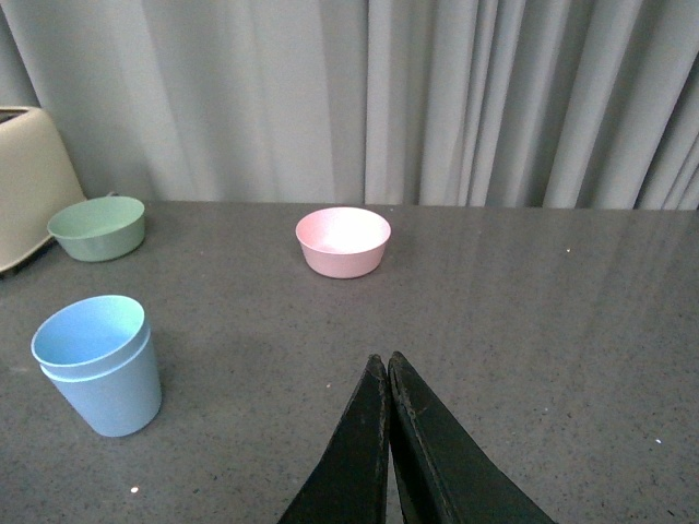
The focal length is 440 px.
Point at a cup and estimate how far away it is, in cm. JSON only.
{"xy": [93, 348], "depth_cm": 35.9}
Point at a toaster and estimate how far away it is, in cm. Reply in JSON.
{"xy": [39, 185], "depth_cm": 59.2}
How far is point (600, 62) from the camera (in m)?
0.582
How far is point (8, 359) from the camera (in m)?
0.422
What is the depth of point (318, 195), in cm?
71.9
